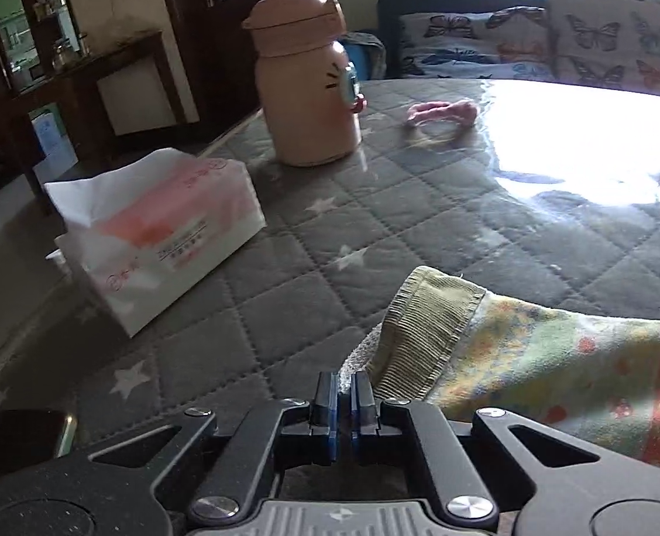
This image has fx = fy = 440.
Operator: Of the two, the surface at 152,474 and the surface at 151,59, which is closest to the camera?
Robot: The surface at 152,474.
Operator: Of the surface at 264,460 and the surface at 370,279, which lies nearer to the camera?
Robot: The surface at 264,460.
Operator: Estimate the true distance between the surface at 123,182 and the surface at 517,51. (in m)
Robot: Around 1.641 metres.
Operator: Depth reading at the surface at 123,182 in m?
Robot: Around 0.270 metres.
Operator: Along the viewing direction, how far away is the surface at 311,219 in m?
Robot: Around 0.311 metres.
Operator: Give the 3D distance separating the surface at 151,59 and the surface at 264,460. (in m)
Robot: Around 2.814 metres.
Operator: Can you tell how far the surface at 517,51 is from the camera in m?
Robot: Around 1.423 metres.
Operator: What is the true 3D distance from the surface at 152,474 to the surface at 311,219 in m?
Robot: Around 0.256 metres.
